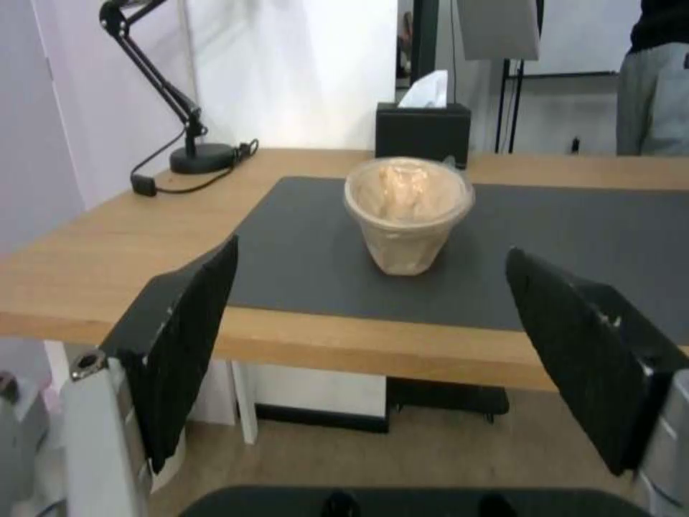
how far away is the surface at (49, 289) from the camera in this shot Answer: 39.9 cm
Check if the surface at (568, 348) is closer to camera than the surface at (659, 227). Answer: yes
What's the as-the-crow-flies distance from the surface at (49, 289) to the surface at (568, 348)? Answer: 50.3 cm
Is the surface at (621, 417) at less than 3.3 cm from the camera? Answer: no
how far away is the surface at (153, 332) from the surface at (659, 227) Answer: 67.5 cm
